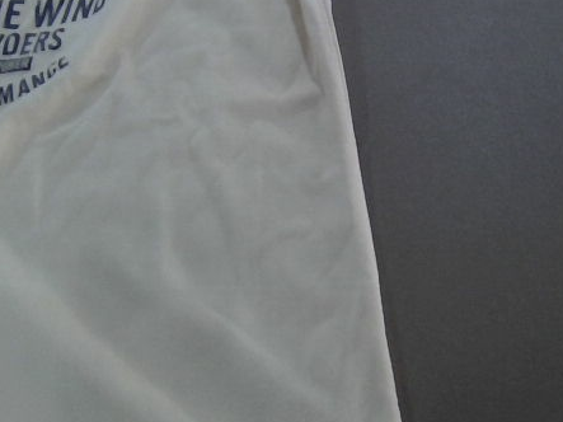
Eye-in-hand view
[request] pixel (x=359, y=392) vs pixel (x=261, y=50), which is further away
[reply] I'd go with pixel (x=261, y=50).
